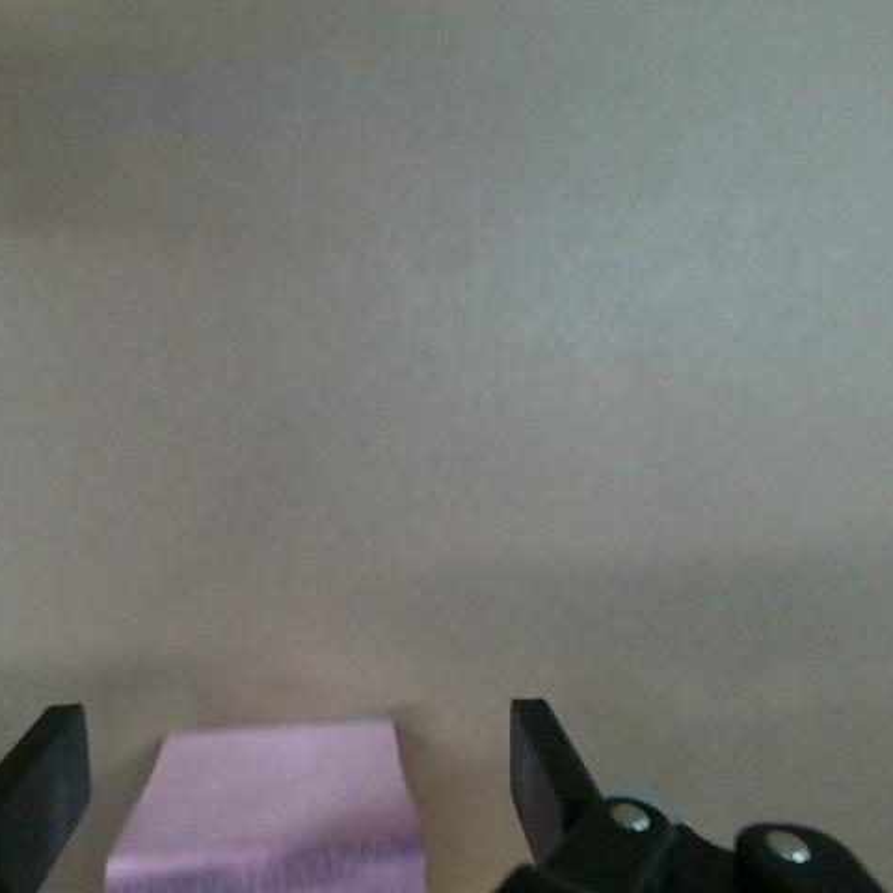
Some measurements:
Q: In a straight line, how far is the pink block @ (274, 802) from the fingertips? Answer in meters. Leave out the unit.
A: 0.020
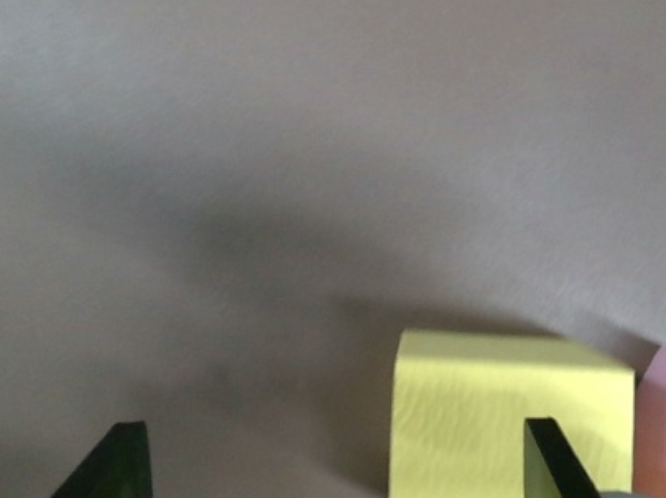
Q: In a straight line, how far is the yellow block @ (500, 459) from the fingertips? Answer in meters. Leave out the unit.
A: 0.041
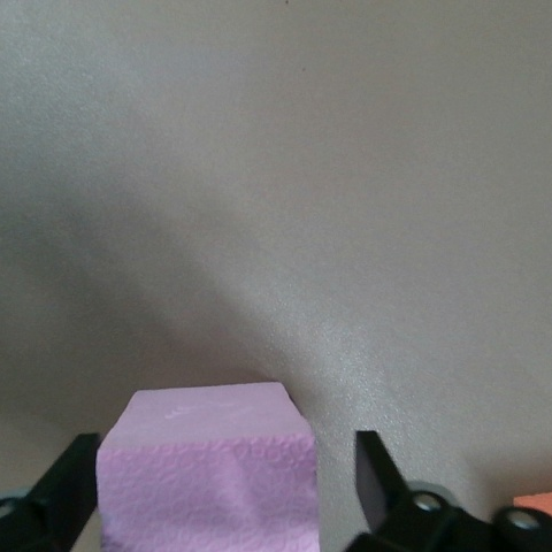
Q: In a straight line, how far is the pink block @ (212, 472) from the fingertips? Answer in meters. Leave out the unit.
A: 0.048
